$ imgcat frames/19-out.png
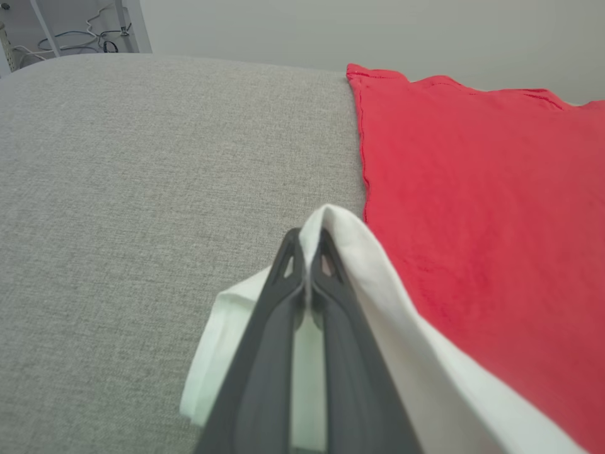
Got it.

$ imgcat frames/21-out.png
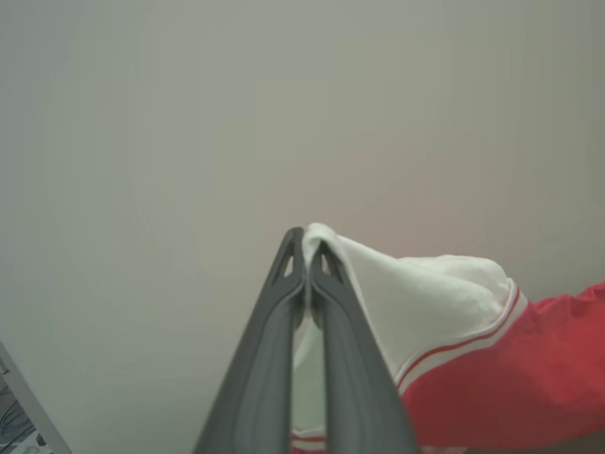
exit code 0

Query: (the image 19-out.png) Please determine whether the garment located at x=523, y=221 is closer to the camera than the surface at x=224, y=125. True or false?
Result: true
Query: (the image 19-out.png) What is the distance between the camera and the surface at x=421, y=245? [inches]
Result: 6.9
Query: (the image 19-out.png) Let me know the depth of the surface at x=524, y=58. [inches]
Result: 19.8
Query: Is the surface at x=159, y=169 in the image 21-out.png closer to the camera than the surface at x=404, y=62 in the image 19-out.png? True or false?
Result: true
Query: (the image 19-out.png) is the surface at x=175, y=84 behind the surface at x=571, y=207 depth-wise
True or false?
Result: true
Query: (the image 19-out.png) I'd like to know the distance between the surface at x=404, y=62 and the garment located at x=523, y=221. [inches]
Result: 18.0
